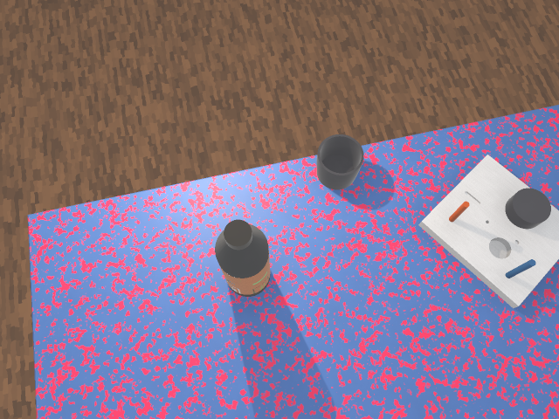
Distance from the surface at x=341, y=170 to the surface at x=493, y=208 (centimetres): 22.8 centimeters
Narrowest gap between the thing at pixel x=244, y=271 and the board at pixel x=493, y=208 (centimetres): 22.9 centimeters
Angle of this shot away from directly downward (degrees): 21°
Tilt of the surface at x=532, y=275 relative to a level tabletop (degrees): 0°
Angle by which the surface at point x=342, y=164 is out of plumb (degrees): 90°
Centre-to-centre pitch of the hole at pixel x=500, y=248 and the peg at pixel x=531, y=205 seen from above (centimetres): 7.0 centimeters
